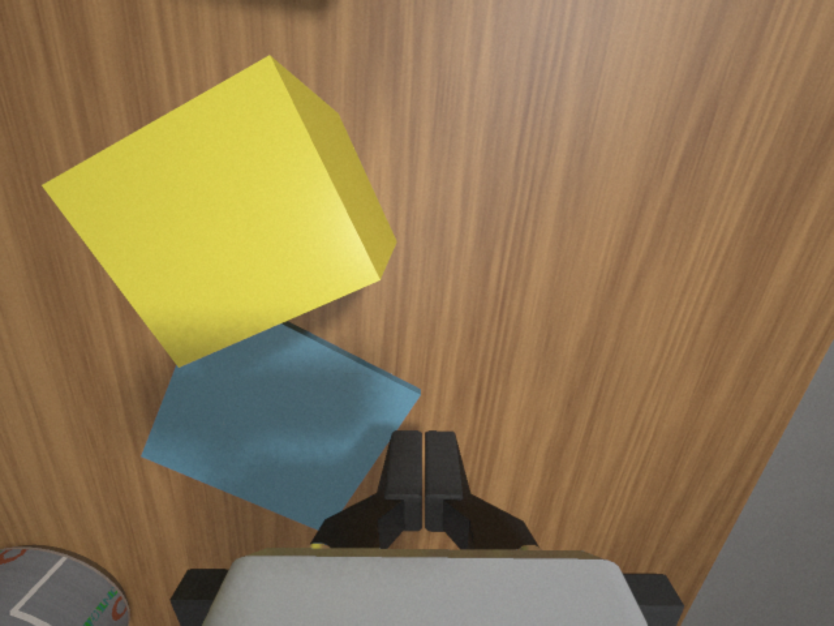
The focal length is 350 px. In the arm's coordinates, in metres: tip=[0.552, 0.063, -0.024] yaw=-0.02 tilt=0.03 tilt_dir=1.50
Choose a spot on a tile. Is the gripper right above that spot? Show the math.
Tile: at (280, 421)
Spot straight below the gripper: (423, 396)
Offset right in the picture ≈ -0.055 m
Offset up in the picture ≈ -0.008 m
Picture right, in the arm's axes = (cos(yaw), sin(yaw)) = (cos(-0.02), sin(-0.02)) = (1.000, -0.020)
Picture up, in the arm's axes = (-sin(yaw), cos(yaw)) = (0.020, 1.000)
Move = offset right · picture right + offset up · picture up = -0.055 · (1.000, -0.020) + (-0.008) · (0.020, 1.000) = (-0.055, -0.007) m
New position = tip + move = (0.552, 0.063) + (-0.055, -0.007) = (0.497, 0.056) m
Length of the move = √((-0.055)² + (-0.007)²) = 0.055 m
Lined up (within 0.02 m)? 0.055 ≥ 0.02, so no
